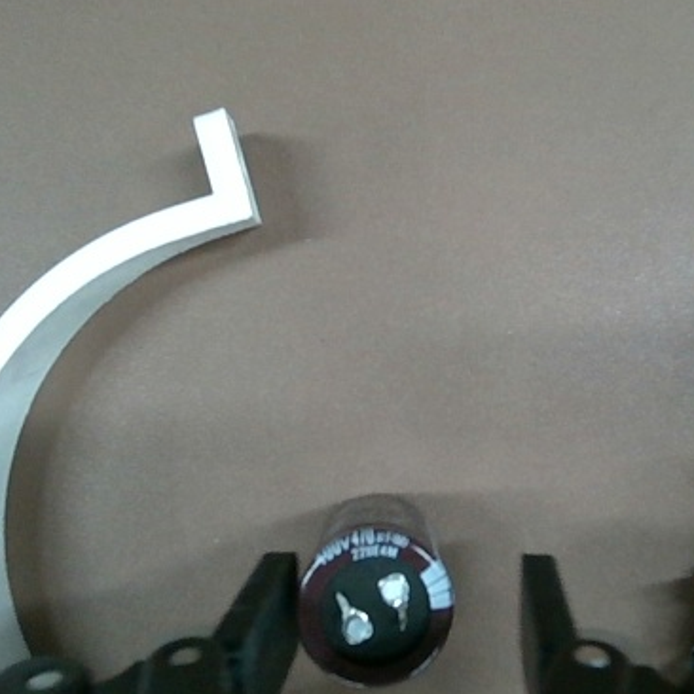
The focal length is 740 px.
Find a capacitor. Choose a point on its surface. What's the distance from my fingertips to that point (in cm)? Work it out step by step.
Where the fingertips would meet: pixel (407, 619), depth: about 16.4 cm
Capacitor: pixel (376, 617), depth: about 13.4 cm
Forward = object depth - fingertip depth = 13.4 - 16.4 = -3.0 cm
Right of the fingertips: about -0.4 cm
Down from the fingertips: about -1.2 cm
Distance = sqrt(forward^2 + right^2 + down^2) = sqrt((-3.0)^2 + (-0.4)^2 + (-1.2)^2) = 3.3 cm
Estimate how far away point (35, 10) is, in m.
0.18
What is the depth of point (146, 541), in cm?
17.6
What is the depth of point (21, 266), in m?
0.18
